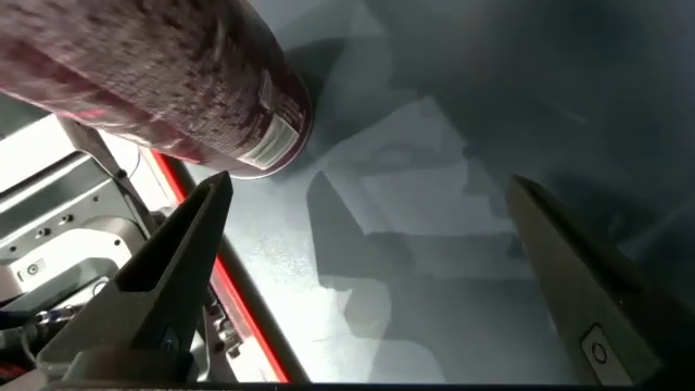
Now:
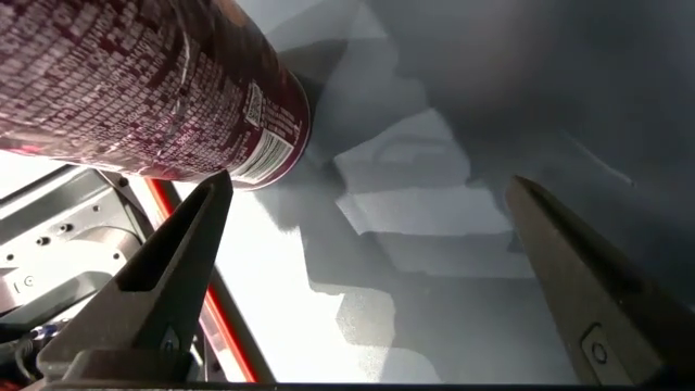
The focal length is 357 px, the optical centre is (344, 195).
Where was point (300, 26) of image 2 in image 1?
[305, 23]
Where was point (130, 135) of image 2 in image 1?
[173, 104]
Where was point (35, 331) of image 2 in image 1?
[39, 316]
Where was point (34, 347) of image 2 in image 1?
[38, 333]
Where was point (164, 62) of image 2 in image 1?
[204, 39]
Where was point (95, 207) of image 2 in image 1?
[94, 198]
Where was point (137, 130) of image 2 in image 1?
[178, 100]
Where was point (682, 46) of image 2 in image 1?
[648, 45]
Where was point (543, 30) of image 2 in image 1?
[527, 29]
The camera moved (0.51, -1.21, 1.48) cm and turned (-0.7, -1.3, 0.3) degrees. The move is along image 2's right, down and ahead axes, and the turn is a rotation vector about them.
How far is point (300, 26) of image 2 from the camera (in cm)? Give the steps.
Match in image 1: (305, 23)
Lens distortion: small
With the camera's turn undone = (305, 23) rotated by (0.7, 1.3, -0.3) degrees = (312, 18)
Parallax in x = 312 - 300 = 12 px
Pixels from centre = 312 - 344 = -32 px
Depth = (focal length × move right - pixels from centre × move ahead) / parallax = (357 × 0.51 - (-32) × 1.48) / 12 = (182.07 - (-47.36)) / 12 = 229.43 / 12 = 19.1 cm
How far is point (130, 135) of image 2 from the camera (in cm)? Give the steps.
Match in image 1: (173, 104)
Lens distortion: small
With the camera's turn undone = (173, 104) rotated by (0.7, 1.3, -0.3) degrees = (182, 101)
Parallax in x = 182 - 130 = 52 px
Pixels from centre = 182 - 344 = -162 px
Depth = (focal length × move right - pixels from centre × move ahead) / parallax = (357 × 0.51 - (-162) × 1.48) / 52 = (182.07 - (-239.76)) / 52 = 421.83 / 52 = 8.1 cm
